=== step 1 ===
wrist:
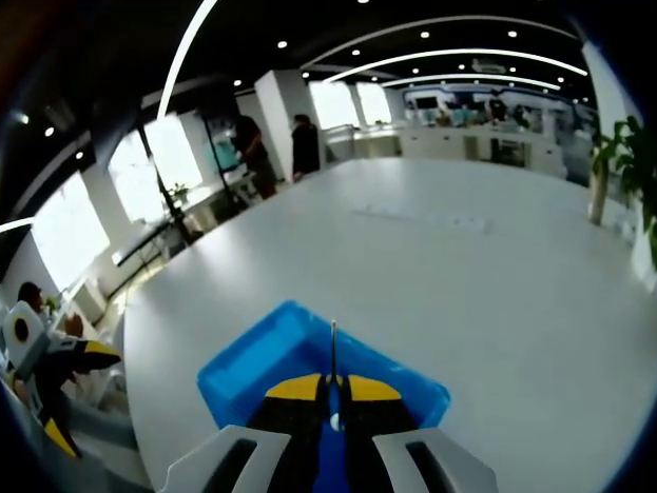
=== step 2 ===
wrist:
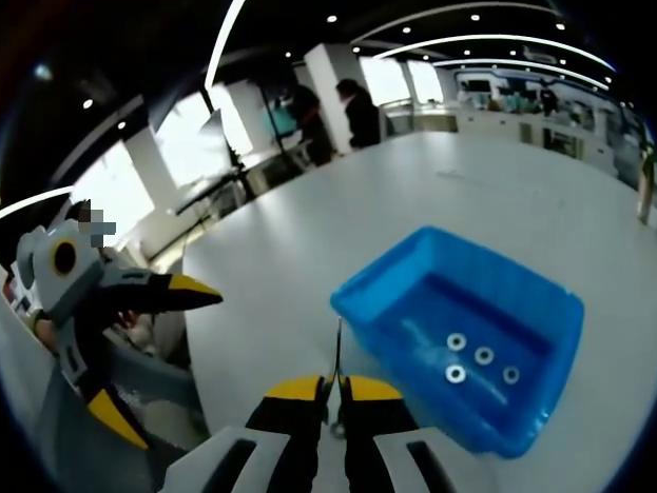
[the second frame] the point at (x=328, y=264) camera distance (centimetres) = 28.8
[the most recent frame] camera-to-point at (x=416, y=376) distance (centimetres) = 10.6
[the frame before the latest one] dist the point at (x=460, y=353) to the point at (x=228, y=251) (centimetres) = 50.6
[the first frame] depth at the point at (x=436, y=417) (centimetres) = 8.7
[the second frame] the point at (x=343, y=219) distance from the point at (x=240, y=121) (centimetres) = 407.8
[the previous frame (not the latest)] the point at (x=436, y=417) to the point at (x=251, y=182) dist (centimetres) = 251.0
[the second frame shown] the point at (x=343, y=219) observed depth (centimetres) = 38.3
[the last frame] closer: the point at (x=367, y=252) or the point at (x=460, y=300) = point at (x=460, y=300)
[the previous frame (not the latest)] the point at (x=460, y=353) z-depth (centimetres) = 16.3
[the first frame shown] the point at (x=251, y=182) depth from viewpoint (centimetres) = 228.8
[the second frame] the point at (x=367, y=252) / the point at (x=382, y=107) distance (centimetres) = 150.6
